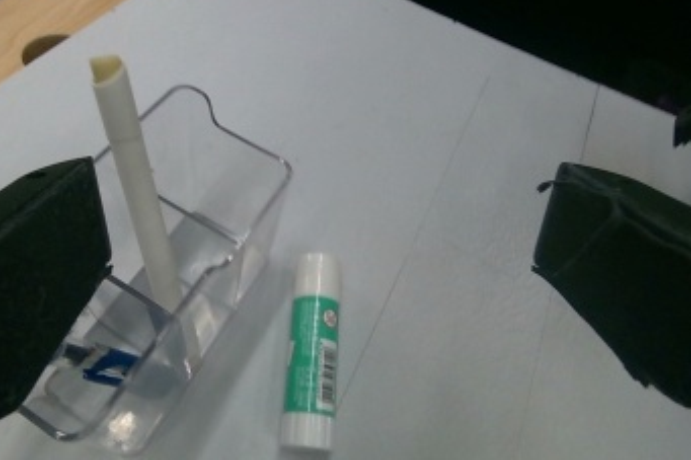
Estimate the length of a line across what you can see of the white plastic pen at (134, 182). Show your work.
True span ~ 1.2 cm
Endpoints: (121, 186), (153, 178)
Apparent span = sqrt((153 - 121)**2 + (186 - 178)**2) = 33 px
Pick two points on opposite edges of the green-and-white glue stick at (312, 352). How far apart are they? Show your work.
True span ~ 2.3 cm
Endpoints: (291, 350), (337, 355)
Apparent span = sqrt((337 - 291)**2 + (355 - 350)**2) = 46 px
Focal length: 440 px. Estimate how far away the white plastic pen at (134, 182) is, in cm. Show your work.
Depth = focal length * true span / apparent span = 440 * 1.2 / 33 = 16.0 cm
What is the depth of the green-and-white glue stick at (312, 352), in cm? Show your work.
Depth = focal length * true span / apparent span = 440 * 2.3 / 46 = 22.0 cm
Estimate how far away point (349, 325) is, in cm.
25.0
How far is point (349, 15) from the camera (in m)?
0.410
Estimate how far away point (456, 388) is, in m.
0.240
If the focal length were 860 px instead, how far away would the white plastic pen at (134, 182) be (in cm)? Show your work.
Depth = focal length * true span / apparent span = 860 * 1.2 / 33 = 31.3 cm
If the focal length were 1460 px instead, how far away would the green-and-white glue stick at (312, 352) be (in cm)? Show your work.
Depth = focal length * true span / apparent span = 1460 * 2.3 / 46 = 73.0 cm
